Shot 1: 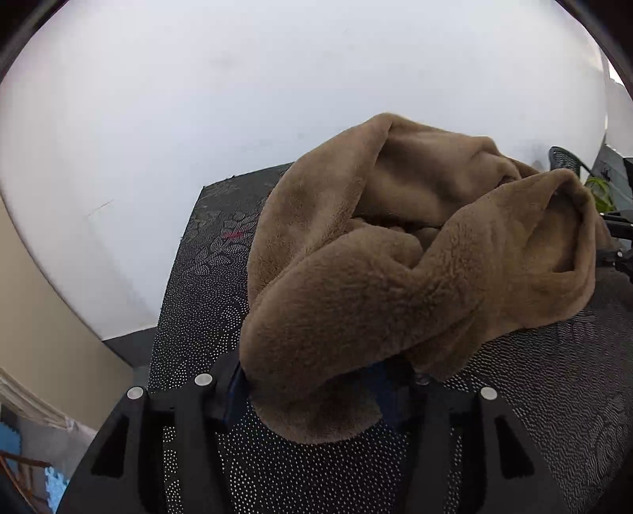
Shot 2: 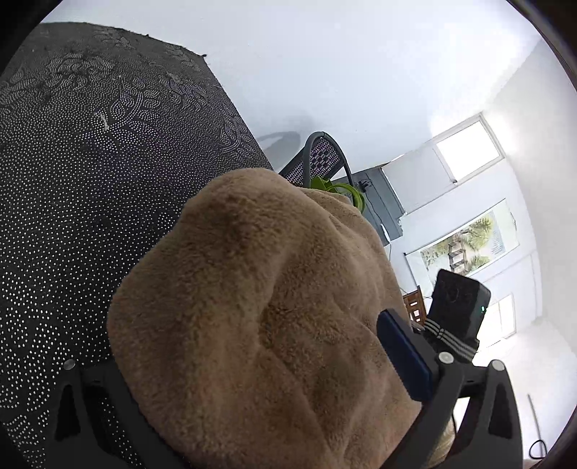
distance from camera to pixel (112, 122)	20.9 centimetres
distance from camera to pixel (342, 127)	107.3 centimetres
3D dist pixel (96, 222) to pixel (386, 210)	321.3 centimetres
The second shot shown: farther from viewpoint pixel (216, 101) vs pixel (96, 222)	pixel (216, 101)
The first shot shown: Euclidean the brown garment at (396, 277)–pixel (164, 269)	72.8 centimetres
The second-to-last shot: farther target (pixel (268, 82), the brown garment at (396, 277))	pixel (268, 82)
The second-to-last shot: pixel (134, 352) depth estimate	83.3 centimetres
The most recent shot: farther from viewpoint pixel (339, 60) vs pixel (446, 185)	pixel (446, 185)
